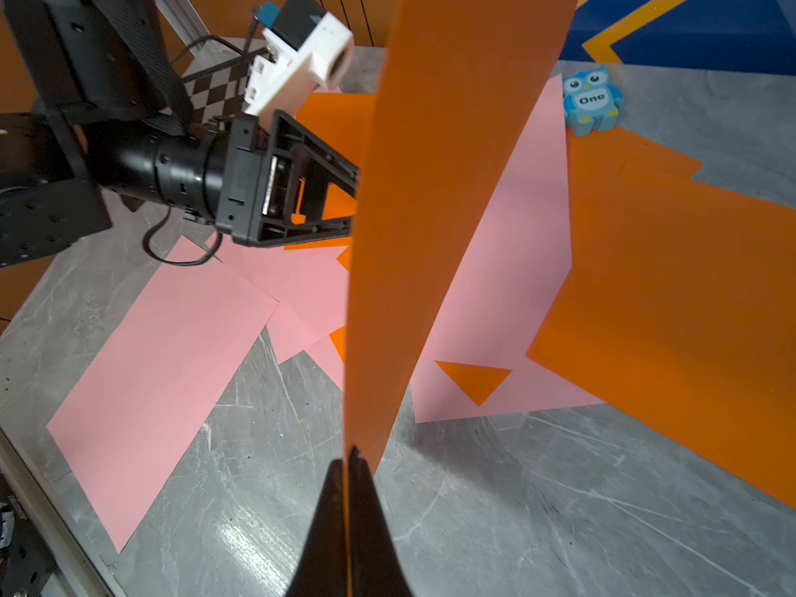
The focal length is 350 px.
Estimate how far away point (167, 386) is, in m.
0.428
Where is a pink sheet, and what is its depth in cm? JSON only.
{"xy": [302, 277], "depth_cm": 42.3}
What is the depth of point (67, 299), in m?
0.553
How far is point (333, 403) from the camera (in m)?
0.354
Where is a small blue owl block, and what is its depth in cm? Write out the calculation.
Position in the image: (592, 98)
Edge pixels: (582, 72), (602, 131)
Size in the image = √((602 − 582)² + (131 − 72)²) = 62 px
Physical size ≈ 6.7 cm
Distance from the camera = focal length × physical size ÷ size in the image = 350 × 6.7 ÷ 62 = 37.8 cm
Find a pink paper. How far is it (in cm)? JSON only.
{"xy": [126, 423], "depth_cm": 42.8}
